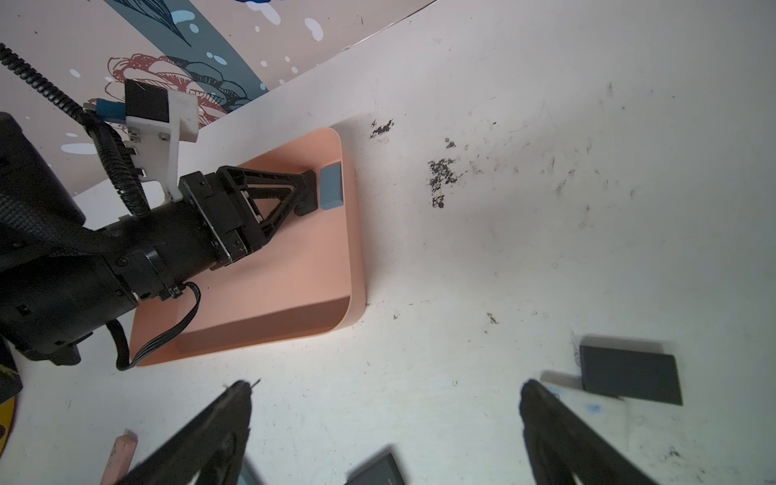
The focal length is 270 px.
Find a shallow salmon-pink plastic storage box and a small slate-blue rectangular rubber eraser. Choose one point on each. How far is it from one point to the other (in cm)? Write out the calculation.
Shallow salmon-pink plastic storage box: at (292, 292), depth ≈ 27.7 cm
Small slate-blue rectangular rubber eraser: at (332, 199), depth ≈ 27.9 cm
Difference in the image plane ≈ 9.7 cm
Depth difference = 27.9 - 27.7 = 0.2 cm
Distance = √(difference in the image plane² + depth difference²) = √(9.7² + 0.2²) = 9.7 cm
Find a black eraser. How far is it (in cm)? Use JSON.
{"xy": [618, 372], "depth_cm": 16.4}
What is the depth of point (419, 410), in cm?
20.6
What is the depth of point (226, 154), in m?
0.39
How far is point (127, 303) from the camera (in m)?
0.18
